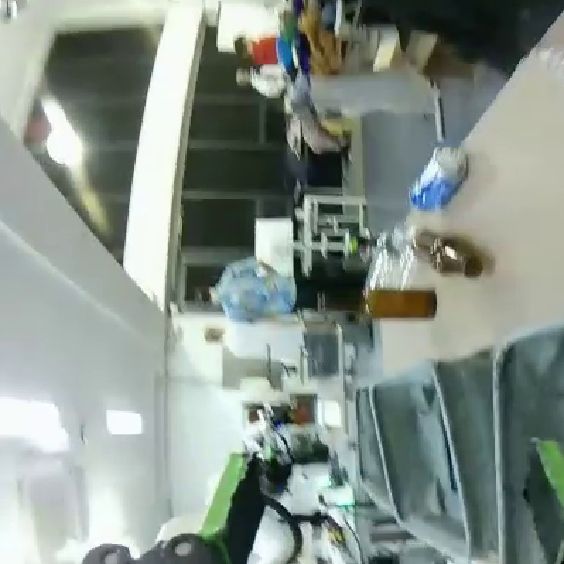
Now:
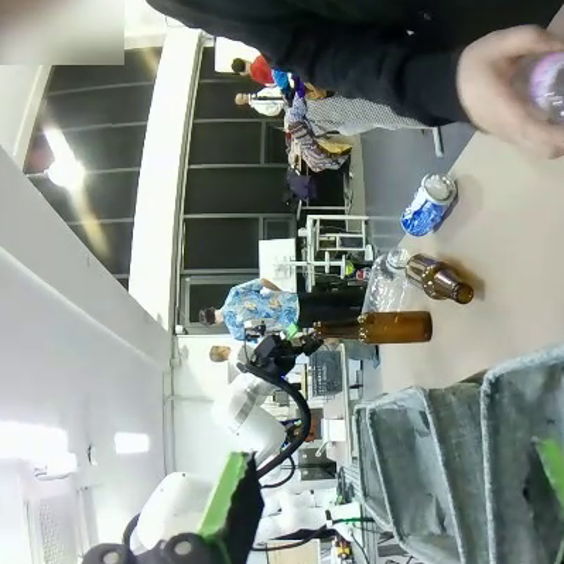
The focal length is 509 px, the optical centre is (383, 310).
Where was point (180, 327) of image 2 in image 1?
[175, 307]
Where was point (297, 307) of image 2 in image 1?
[294, 290]
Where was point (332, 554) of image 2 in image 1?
[324, 539]
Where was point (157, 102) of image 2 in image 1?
[157, 80]
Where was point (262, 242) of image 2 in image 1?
[259, 223]
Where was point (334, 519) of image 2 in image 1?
[327, 504]
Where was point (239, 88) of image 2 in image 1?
[241, 67]
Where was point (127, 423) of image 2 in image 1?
[120, 403]
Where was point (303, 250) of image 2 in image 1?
[300, 233]
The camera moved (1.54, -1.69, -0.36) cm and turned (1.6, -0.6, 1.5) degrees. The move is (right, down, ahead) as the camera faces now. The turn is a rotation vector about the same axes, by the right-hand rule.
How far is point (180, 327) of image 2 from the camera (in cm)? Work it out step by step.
Same point in image 1: (175, 307)
Lens distortion: too large to triangulate
Depth ≈ 582.4 cm
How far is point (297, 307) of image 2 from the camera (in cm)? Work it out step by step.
Same point in image 1: (294, 290)
Lens distortion: small
Without the rotation = (294, 290) rotated by (-1.6, 0.6, -1.5) degrees = (299, 307)
Parallax in x = 299 - 297 = 2 px, too small to triangulate
Depth ≈ 482.2 cm
